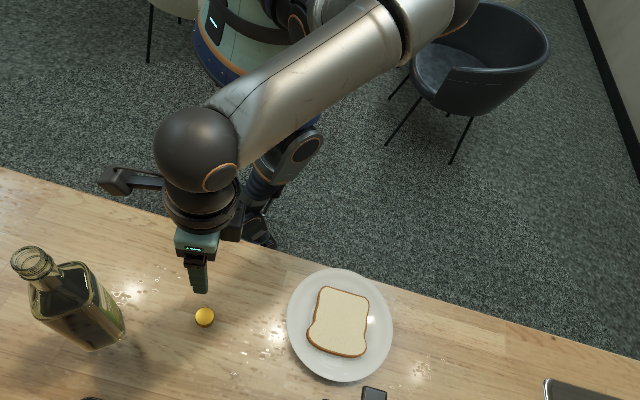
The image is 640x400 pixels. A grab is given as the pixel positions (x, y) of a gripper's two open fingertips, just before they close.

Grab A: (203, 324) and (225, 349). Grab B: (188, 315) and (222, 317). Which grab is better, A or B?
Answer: B

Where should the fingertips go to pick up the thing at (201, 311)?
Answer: [[189, 322], [220, 315]]

